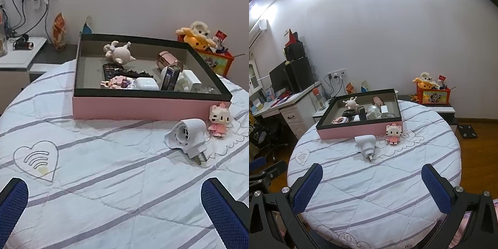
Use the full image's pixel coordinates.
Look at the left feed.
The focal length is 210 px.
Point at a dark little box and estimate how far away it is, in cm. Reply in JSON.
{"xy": [169, 77], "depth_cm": 33.3}
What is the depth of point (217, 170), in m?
0.282
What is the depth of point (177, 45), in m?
0.501
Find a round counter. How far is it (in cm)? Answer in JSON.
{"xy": [117, 219], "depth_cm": 22.0}
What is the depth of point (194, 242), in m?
0.199
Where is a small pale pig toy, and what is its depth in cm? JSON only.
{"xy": [119, 52], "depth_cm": 42.9}
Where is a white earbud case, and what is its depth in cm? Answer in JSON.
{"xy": [147, 82], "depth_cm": 39.2}
